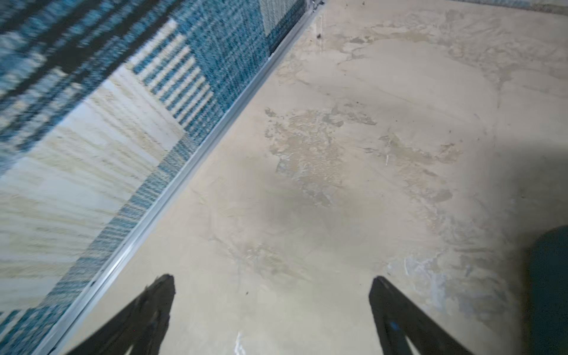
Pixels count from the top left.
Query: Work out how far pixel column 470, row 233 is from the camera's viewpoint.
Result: About 17.1 cm.
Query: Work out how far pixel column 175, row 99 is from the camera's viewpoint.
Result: About 25.9 cm.
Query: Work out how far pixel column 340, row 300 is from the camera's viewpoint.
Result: About 17.0 cm.
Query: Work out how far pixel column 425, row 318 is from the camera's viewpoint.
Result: About 6.7 cm.
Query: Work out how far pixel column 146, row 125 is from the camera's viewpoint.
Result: About 24.2 cm.
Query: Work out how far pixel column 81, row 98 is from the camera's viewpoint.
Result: About 18.4 cm.
